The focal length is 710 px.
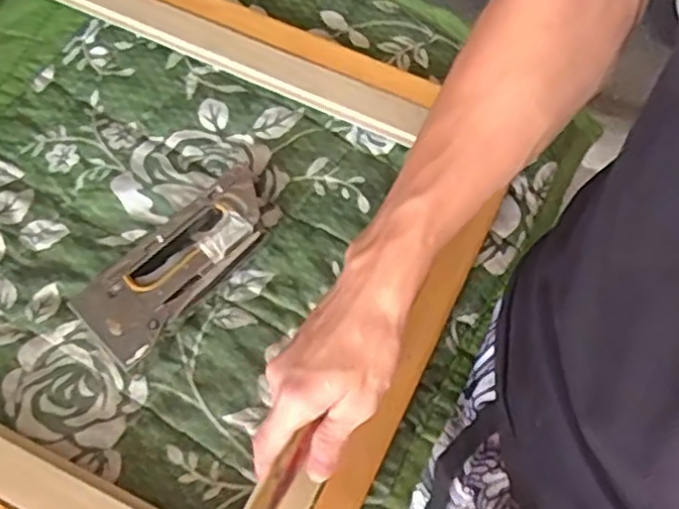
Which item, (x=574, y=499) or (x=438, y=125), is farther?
(x=438, y=125)

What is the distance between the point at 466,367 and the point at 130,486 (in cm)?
26.4

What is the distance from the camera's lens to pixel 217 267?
1.832 feet

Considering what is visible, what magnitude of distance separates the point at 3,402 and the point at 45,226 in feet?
0.49

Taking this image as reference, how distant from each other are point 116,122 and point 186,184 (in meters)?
0.10

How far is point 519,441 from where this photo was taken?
0.42m

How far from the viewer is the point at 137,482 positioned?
50.4 cm

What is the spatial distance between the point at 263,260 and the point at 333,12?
0.27 m

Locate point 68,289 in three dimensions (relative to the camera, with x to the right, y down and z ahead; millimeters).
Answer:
(-215, 28, 571)

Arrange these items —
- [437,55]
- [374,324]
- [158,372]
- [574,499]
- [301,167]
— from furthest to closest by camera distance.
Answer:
[437,55]
[301,167]
[158,372]
[374,324]
[574,499]

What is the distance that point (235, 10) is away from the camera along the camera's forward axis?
690 millimetres

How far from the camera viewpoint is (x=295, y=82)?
25.75 inches

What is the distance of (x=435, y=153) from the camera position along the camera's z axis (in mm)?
408

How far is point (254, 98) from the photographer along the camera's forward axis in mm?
657

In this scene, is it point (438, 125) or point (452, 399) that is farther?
point (452, 399)

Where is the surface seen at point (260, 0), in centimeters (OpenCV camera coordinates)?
(-7.7, -24.9, 70.2)

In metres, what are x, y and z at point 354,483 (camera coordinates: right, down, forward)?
(0.010, 0.157, 0.489)

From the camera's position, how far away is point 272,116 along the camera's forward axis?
646mm

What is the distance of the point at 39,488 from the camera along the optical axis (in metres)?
0.49

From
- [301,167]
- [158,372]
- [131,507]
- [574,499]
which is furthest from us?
[301,167]

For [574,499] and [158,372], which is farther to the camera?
[158,372]

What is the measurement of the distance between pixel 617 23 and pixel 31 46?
54.3 centimetres

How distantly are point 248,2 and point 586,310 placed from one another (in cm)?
50.7
